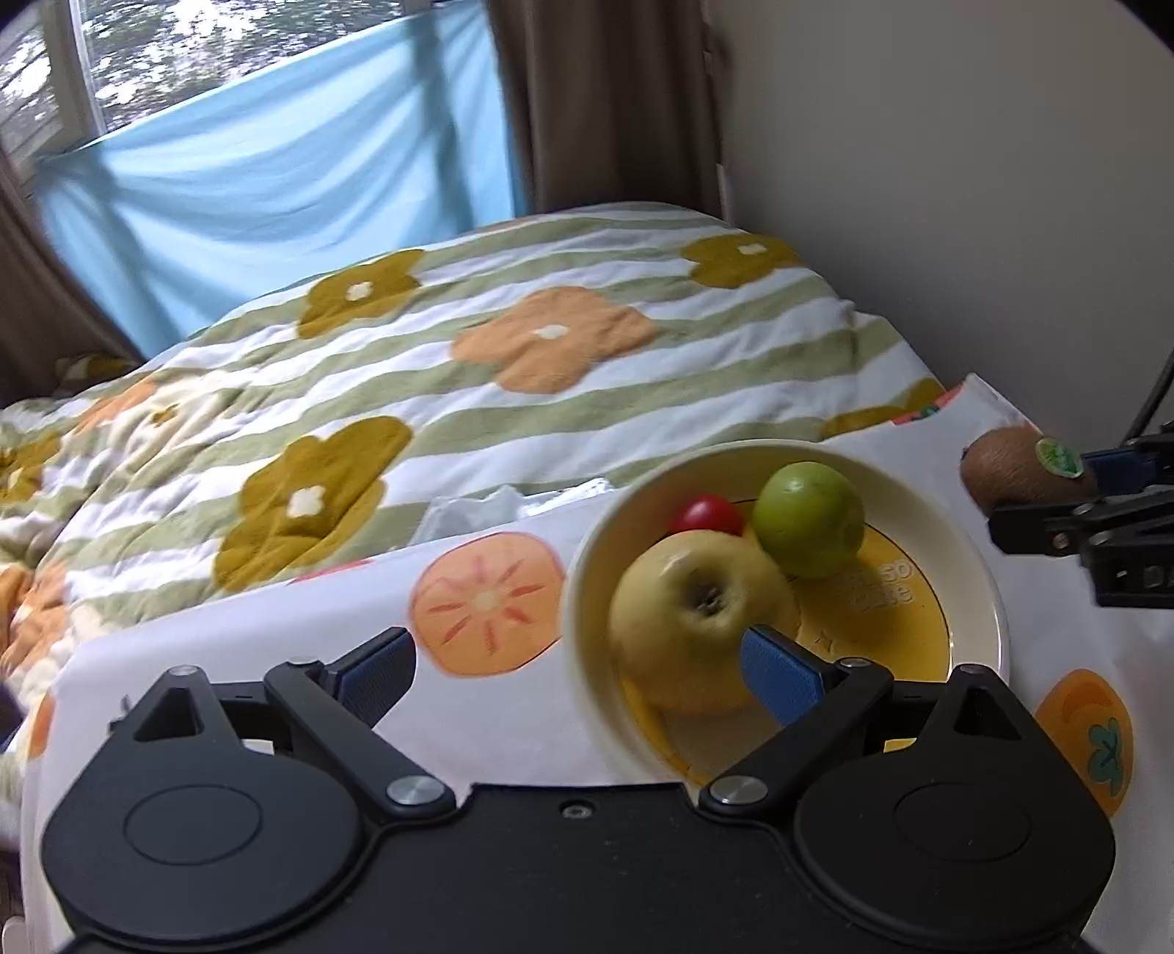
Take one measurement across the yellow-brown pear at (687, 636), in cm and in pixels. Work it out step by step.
Actual span ≈ 7.1 cm
Edges: (647, 700), (750, 538)
Span in the image = sqrt((750 - 647)^2 + (700 - 538)^2) = 192 px
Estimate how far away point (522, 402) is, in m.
0.662
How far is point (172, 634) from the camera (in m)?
0.265
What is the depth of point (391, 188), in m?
1.181
